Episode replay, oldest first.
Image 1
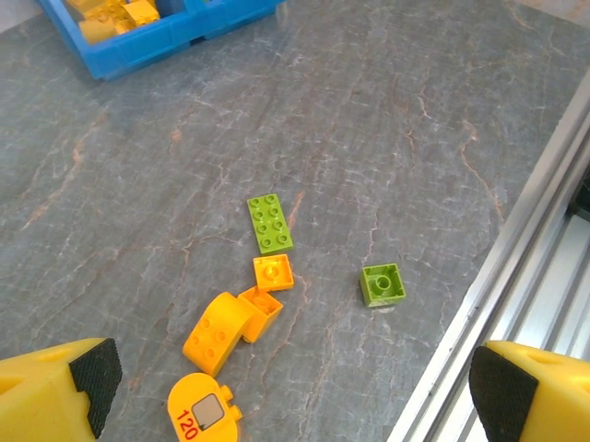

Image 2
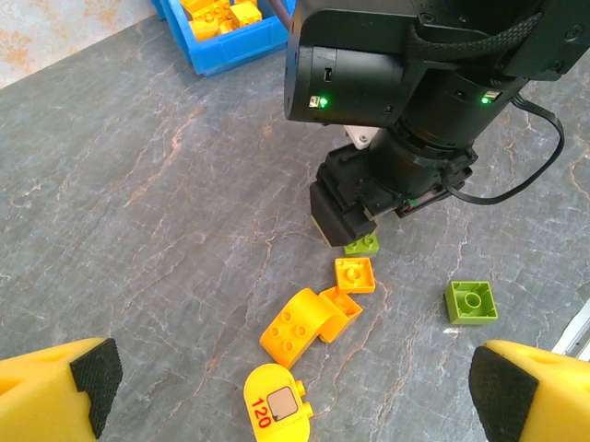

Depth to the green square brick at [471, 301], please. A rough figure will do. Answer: About 308 mm from the camera.
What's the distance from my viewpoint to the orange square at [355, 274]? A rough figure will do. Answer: About 330 mm.
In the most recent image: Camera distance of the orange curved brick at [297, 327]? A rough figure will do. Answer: I'd estimate 279 mm.
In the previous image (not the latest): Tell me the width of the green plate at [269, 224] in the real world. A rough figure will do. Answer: 33 mm, roughly.
